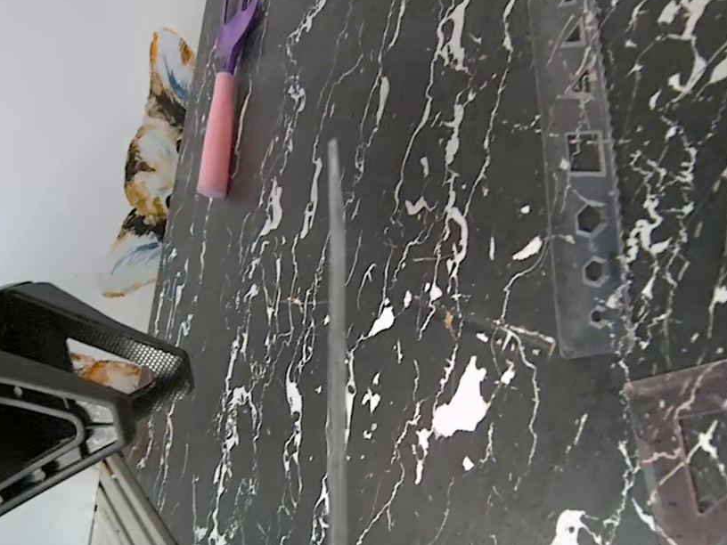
The distance between the camera and pixel (509, 134) comes out to 11.6 inches.
Taking pixel (280, 219) as the reference, pixel (37, 234) is farther away by 7.8 inches.
Pixel (664, 1) and pixel (509, 134) sit about 3.0 inches from each other.
Measured from the camera, pixel (54, 100) is 25.7 inches away.
A string stretched from pixel (79, 73) to pixel (280, 219) would measure 14.2 inches.
The difference in camera distance, pixel (79, 73) minus pixel (524, 421), is 15.9 inches.
